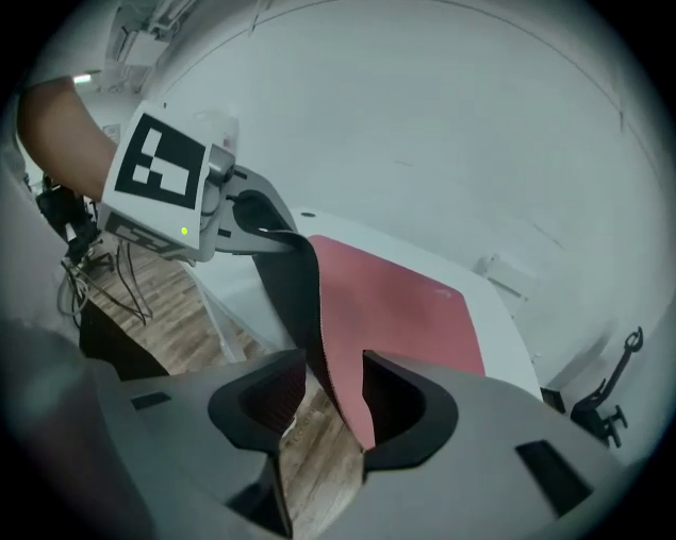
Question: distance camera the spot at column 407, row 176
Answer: about 625 millimeters

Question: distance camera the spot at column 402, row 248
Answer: about 547 millimeters

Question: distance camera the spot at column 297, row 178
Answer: about 828 millimeters

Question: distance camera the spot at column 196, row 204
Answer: about 82 millimeters

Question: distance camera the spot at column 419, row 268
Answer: about 436 millimeters

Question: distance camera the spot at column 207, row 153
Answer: about 80 millimeters

